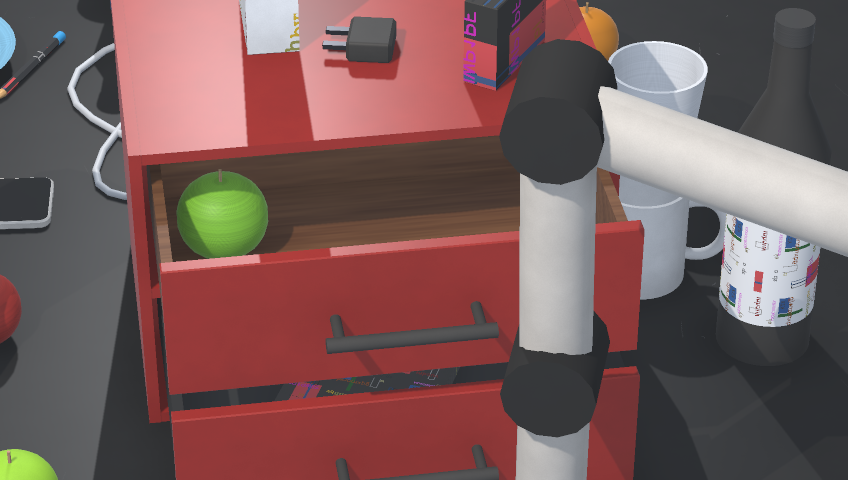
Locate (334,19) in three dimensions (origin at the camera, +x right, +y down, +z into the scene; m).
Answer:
(-0.070, -0.173, 1.941)

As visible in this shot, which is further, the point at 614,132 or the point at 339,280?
the point at 339,280

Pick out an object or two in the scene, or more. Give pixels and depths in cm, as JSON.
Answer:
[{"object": "charger", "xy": [365, 39], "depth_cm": 188.2}]

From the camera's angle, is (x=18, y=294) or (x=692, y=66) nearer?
(x=18, y=294)

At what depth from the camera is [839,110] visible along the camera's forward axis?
7.541ft

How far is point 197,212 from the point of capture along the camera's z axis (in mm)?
1841

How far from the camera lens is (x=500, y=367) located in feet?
6.451

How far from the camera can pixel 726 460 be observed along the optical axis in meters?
1.893

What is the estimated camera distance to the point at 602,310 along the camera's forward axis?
1.767m

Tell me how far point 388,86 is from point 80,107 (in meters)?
0.517

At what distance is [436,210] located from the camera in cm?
193.3

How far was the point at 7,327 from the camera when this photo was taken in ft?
6.501

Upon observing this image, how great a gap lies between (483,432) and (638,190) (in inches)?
14.57

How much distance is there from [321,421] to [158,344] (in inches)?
10.68

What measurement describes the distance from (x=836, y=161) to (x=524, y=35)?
0.469 m

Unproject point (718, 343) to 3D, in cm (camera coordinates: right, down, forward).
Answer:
(24.0, 8.4, 201.1)

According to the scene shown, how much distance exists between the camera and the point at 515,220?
6.308 feet

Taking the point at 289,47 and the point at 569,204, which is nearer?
the point at 569,204
